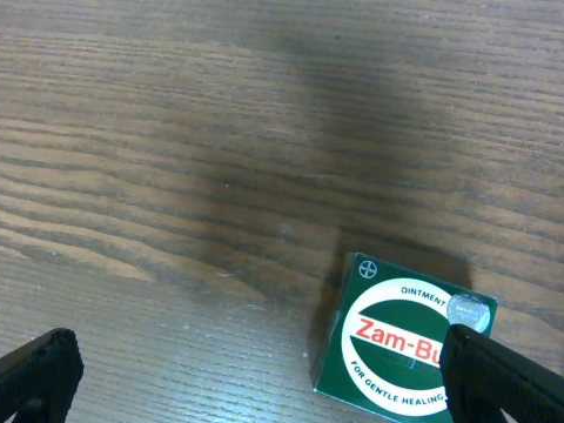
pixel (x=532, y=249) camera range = 0.196 meters
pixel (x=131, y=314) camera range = 0.193 meters
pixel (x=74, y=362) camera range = 0.090 meters
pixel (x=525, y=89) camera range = 0.213 meters
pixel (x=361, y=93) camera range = 0.215 meters
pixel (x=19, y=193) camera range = 0.207 meters
